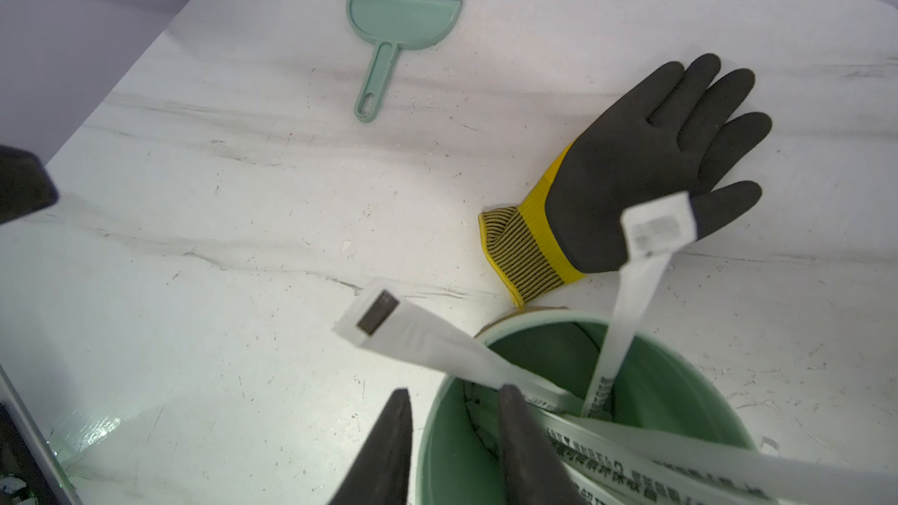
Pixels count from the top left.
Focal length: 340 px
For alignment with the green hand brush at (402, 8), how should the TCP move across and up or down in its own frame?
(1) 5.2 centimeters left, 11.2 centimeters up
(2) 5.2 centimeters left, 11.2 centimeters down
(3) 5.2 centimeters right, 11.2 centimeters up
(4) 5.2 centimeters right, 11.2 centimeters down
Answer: 1
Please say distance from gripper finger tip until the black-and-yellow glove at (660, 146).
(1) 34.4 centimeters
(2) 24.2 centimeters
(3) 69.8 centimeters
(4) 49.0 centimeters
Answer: 2
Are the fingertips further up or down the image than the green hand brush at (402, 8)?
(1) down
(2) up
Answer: 1
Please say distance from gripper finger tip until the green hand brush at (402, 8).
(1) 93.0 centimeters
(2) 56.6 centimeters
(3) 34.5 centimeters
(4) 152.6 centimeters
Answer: 3
